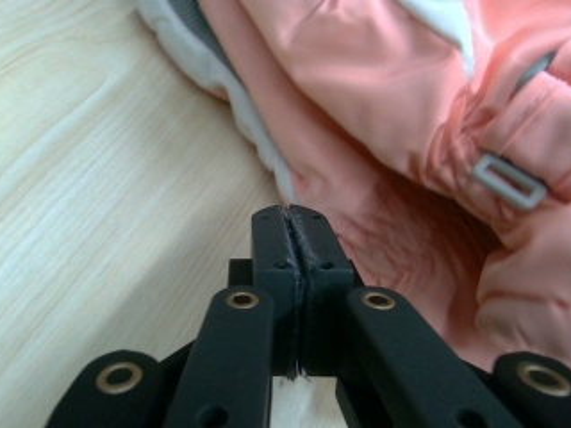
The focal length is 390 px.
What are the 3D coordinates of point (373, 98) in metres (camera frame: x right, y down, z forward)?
(0.028, -0.037, 0.127)

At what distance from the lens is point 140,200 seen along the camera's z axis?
130mm

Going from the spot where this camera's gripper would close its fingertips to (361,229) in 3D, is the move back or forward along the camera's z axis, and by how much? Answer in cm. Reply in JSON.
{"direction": "forward", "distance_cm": 2.7}

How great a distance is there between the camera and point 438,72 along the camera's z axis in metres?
0.106

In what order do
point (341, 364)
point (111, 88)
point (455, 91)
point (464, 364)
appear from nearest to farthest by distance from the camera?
point (464, 364), point (341, 364), point (455, 91), point (111, 88)

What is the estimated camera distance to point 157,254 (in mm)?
125

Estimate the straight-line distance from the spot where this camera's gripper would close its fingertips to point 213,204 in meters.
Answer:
0.038

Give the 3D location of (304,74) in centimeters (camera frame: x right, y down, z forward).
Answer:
(0.6, -4.6, 12.8)

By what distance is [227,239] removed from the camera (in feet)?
0.445

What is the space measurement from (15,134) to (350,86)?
0.375 feet

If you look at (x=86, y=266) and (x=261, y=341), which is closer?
(x=261, y=341)

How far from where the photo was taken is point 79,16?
15.2 centimetres

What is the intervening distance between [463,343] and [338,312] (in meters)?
0.075

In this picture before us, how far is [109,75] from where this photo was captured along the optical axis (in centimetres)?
14.6

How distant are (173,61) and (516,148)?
0.128m

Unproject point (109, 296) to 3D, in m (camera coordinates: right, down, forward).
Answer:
(-0.054, 0.026, 0.115)

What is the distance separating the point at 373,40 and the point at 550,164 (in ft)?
0.177

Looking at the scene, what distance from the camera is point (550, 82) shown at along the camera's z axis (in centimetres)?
10.5

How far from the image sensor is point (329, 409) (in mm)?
125

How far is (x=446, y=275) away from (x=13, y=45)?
181mm

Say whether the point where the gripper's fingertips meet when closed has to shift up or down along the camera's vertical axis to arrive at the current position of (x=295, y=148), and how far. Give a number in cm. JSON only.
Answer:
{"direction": "up", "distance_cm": 3.0}

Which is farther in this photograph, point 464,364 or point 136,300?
point 136,300

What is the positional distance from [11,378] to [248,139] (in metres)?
0.111

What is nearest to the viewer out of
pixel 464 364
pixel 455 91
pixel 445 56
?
pixel 464 364

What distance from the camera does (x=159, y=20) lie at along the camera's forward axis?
15.4 cm

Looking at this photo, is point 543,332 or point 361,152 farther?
point 361,152

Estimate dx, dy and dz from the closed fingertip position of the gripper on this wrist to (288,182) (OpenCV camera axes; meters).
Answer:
(0.001, -0.019, 0.027)
